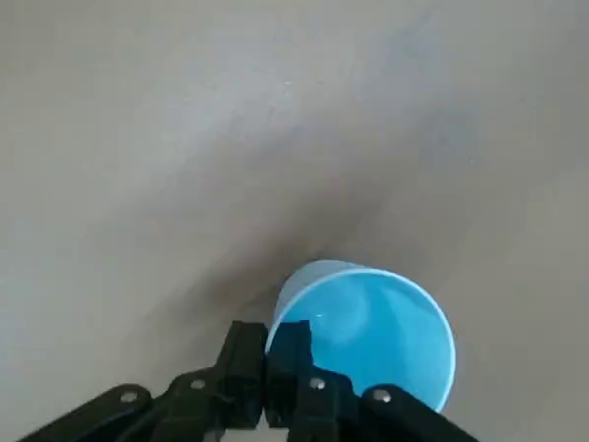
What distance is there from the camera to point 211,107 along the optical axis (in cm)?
21.1

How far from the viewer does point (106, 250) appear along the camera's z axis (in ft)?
0.719

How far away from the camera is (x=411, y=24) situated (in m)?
0.213

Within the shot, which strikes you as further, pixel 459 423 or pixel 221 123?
pixel 459 423

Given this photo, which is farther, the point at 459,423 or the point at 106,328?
the point at 459,423

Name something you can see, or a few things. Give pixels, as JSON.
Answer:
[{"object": "small light-blue plastic tumbler", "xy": [370, 327]}]

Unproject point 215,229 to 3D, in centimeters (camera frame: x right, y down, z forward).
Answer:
(-4.6, 0.5, 22.3)

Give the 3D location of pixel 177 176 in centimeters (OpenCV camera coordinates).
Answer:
(-6.6, -2.5, 21.6)

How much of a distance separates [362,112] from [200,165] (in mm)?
98

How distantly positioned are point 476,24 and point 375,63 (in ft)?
0.205

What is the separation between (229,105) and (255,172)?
1.57 inches

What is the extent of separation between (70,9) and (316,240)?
0.181 metres

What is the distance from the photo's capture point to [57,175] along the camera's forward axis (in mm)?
210

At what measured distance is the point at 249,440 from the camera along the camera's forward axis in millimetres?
248

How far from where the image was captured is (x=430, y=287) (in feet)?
0.790

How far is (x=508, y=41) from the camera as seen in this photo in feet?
0.720

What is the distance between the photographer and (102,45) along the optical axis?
0.201 m
